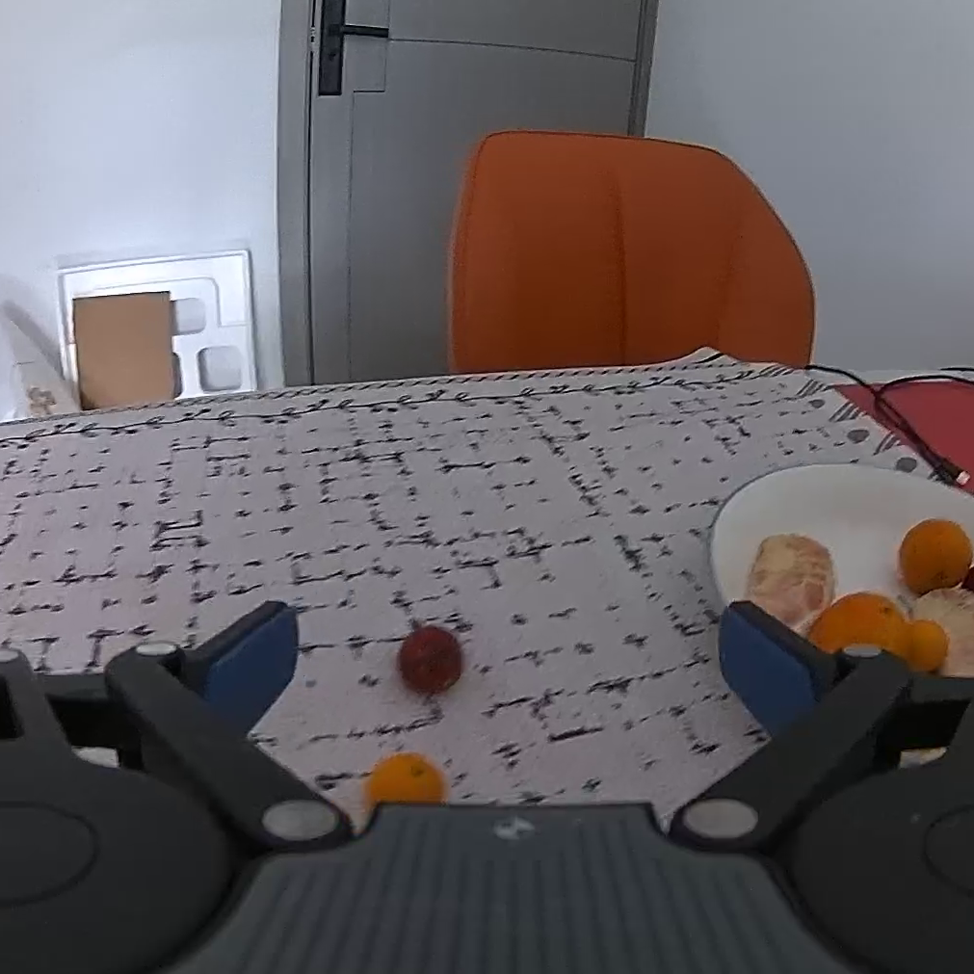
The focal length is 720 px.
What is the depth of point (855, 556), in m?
0.329
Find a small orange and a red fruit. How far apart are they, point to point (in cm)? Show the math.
Small orange: at (934, 551), depth ≈ 29.9 cm
Red fruit: at (431, 650), depth ≈ 24.9 cm
Difference across the image ≈ 23.2 cm
Depth difference = 29.9 - 24.9 = 5.0 cm
Distance = √(difference across the image² + depth difference²) = √(23.2² + 5.0²) = 23.7 cm
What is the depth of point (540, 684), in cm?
26.2
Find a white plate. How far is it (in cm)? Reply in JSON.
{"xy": [858, 512], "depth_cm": 34.2}
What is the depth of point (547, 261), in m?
0.721
